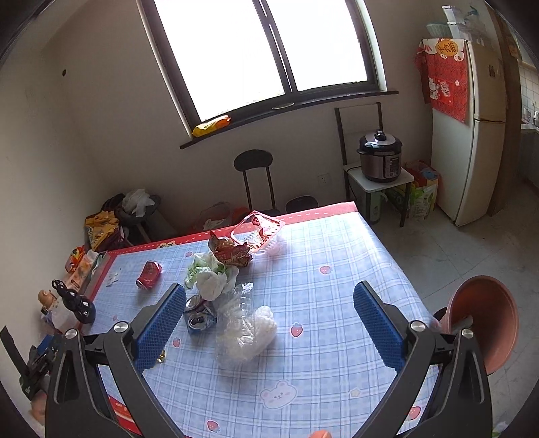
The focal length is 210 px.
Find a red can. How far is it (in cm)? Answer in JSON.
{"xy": [149, 275], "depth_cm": 58.6}
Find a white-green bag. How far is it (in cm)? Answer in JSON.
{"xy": [208, 275], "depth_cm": 43.2}
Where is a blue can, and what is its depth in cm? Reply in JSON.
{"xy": [198, 315], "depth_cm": 43.4}
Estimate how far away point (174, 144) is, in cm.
120.3
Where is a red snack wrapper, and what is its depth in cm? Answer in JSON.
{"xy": [228, 251], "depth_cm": 45.6}
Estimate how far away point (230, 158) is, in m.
1.31
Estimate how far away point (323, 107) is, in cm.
114.9
